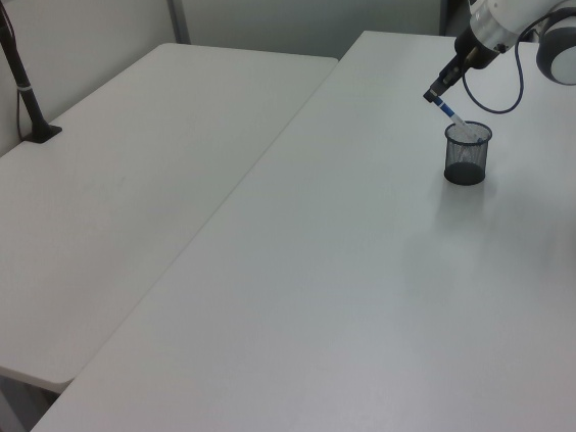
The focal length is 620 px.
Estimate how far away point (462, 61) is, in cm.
108.6
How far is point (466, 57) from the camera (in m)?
1.08
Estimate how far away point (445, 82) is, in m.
1.10
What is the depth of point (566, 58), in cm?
92.3
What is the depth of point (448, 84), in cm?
109.8
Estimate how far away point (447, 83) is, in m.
1.10
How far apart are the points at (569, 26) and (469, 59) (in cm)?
18.8
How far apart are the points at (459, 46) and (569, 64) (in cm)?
21.3
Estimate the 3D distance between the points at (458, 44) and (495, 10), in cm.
10.2
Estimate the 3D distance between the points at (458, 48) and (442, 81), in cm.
6.1
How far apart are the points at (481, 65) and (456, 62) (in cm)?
4.4
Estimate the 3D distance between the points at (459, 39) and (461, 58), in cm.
3.4
